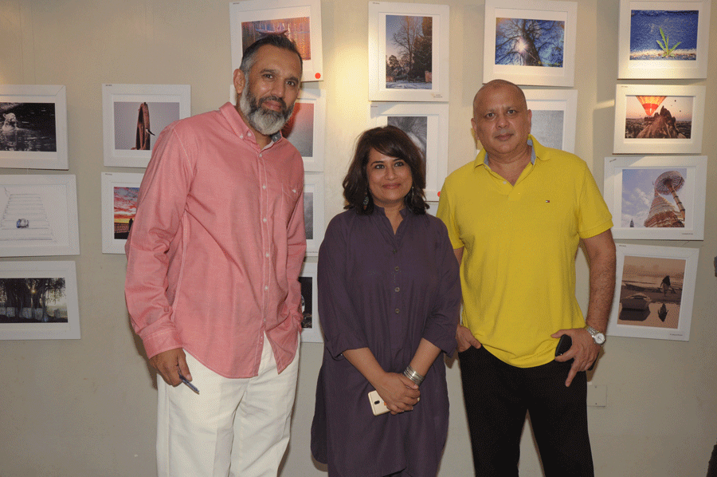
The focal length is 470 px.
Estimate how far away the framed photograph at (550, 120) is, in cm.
252.3
